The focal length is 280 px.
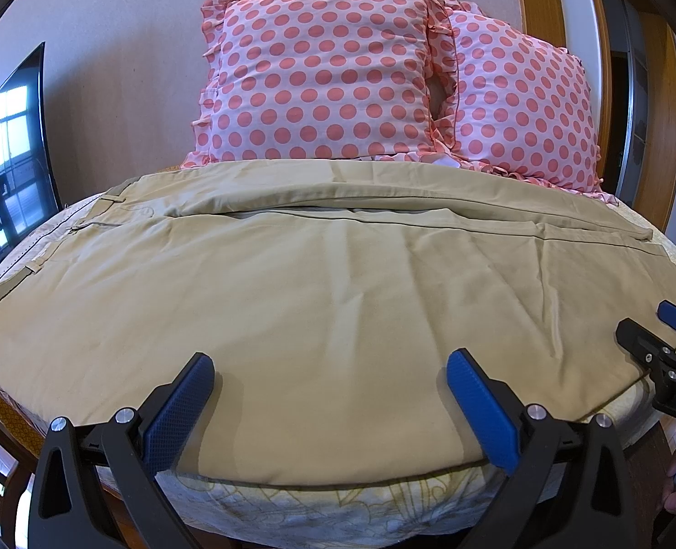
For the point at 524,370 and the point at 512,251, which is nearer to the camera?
the point at 524,370

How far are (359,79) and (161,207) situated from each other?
1.260 feet

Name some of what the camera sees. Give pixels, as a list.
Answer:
- dark TV screen [8,160]

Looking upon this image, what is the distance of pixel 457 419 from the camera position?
94 mm

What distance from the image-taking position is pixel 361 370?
11.7 centimetres

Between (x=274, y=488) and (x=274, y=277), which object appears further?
(x=274, y=277)

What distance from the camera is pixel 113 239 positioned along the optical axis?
0.212m

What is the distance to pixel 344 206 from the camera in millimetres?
254

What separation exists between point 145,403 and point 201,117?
60.3 centimetres

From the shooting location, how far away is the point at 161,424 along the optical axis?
0.204 feet

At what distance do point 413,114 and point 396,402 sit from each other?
48.5 centimetres

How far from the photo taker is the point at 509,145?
41.6 cm

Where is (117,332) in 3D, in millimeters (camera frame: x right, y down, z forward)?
(-127, 33, 123)

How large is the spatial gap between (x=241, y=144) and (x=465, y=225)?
40.1cm

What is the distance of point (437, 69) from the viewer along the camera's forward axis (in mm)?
453

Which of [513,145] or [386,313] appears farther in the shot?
[513,145]

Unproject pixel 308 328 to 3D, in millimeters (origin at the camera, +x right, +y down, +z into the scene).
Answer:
(-15, 27, 138)

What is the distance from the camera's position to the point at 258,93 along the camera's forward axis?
40.5 cm
